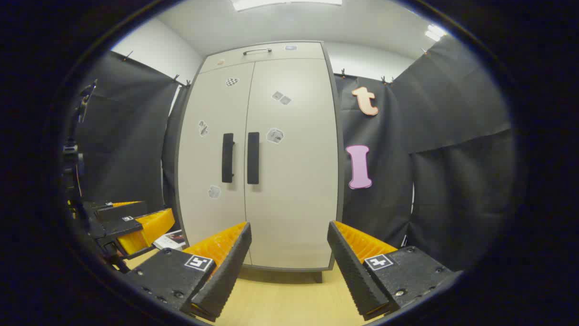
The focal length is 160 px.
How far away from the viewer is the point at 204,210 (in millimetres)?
413

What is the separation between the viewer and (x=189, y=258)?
61mm

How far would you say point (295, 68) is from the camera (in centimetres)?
41.7

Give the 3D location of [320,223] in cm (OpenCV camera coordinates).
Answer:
(8.6, 18.9, 38.7)

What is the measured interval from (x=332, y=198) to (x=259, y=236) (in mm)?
249

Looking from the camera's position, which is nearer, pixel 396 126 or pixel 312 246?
pixel 312 246

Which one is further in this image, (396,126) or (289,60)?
(396,126)

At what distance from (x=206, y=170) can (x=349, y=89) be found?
1.11 metres

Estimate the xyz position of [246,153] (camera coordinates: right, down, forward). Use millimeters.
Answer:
(-117, -29, 408)

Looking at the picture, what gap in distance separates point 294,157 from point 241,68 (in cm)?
42.1

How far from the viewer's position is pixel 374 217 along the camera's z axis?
2.972 ft

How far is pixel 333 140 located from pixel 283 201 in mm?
227

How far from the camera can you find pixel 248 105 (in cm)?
41.7

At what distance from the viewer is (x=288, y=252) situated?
1.295 ft

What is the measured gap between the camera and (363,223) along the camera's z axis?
911mm

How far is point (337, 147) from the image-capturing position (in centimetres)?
38.6

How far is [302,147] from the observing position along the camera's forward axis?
0.40m

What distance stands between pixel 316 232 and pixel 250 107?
0.45 metres

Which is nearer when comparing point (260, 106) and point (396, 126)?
point (260, 106)

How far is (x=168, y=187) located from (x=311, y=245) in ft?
3.49

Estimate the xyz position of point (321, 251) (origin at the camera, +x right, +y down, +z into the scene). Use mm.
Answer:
(100, 305, 387)
